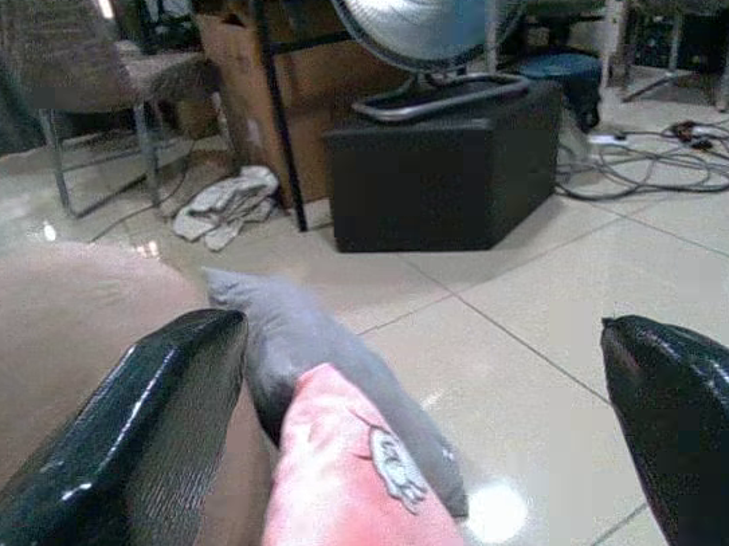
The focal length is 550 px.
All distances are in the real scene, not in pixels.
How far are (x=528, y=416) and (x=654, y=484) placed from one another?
0.77 metres

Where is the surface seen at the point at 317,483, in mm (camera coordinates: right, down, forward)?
(-29, 134, 344)

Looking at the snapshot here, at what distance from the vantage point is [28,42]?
1.32 metres

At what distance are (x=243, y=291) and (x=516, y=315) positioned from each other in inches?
22.86

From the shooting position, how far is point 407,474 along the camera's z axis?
1.306 ft

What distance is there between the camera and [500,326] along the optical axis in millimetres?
972

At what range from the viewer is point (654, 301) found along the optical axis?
0.97m

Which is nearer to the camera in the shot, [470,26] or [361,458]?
[361,458]

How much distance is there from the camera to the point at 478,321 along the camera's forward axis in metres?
0.99

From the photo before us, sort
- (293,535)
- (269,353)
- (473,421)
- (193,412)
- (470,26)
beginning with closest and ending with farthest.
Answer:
(193,412) → (293,535) → (269,353) → (473,421) → (470,26)

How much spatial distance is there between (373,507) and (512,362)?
605mm

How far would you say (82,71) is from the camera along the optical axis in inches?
53.12

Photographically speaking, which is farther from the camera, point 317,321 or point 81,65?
point 81,65

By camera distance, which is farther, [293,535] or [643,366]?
[293,535]

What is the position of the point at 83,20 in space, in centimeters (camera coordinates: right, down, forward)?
(-63.5, -57.2, 125.9)

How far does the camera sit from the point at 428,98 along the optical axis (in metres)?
1.16

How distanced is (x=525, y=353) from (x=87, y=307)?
2.212ft

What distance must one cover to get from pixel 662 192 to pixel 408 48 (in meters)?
0.73

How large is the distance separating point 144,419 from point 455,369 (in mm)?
866

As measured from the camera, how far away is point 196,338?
0.271 feet

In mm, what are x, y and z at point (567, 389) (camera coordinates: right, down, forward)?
(317, 183, 839)

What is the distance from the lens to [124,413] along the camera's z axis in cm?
6.6

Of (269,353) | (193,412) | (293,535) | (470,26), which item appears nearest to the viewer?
(193,412)
